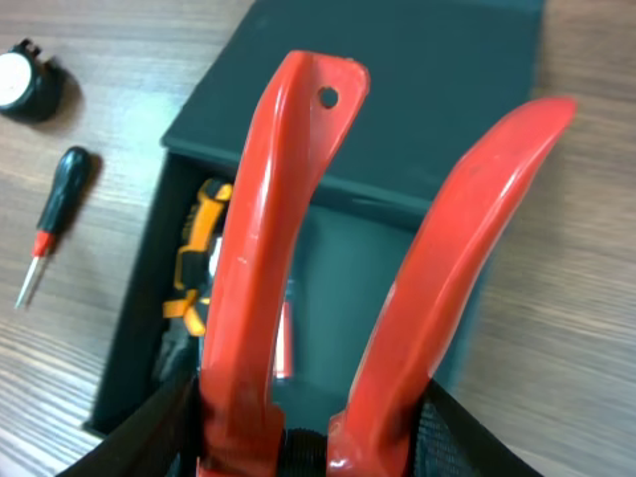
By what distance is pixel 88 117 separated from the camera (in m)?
0.362

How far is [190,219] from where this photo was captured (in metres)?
0.277

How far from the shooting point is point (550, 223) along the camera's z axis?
0.287 metres

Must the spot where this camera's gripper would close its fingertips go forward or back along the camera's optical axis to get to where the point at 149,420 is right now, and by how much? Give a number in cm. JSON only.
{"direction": "back", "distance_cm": 2.6}

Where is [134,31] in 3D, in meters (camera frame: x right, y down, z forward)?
(-0.157, -0.177, 0.359)

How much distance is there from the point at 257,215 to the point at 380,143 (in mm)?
176

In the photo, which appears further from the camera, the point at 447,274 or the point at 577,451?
the point at 577,451

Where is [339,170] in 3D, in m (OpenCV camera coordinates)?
(0.012, -0.037, 0.231)

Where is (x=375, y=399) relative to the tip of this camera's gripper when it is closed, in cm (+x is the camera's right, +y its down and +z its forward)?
(1.3, -0.6, -1.8)

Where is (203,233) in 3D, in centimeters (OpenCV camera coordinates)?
(-7.2, -0.3, 27.0)

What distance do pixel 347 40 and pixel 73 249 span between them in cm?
27.5

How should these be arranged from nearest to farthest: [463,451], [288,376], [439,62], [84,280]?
[463,451] → [439,62] → [288,376] → [84,280]

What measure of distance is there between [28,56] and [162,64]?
108 mm

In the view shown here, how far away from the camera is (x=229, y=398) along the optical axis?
0.078 meters

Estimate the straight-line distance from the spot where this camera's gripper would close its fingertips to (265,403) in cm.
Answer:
1.6

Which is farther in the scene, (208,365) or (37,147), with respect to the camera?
(37,147)

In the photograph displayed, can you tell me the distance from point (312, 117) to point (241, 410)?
5.5 cm

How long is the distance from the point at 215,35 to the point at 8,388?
346 millimetres

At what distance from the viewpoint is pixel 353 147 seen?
0.776ft

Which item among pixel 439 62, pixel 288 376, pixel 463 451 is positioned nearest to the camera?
pixel 463 451

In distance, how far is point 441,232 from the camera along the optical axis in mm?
73

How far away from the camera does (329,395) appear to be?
0.304 meters

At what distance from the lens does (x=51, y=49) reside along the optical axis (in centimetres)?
37.5

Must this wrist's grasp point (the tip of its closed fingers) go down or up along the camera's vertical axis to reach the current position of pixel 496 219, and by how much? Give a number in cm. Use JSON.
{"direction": "up", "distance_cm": 3.8}

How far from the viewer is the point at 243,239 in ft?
0.245

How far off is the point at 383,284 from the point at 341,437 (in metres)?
0.226

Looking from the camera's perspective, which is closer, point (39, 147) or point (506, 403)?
point (506, 403)
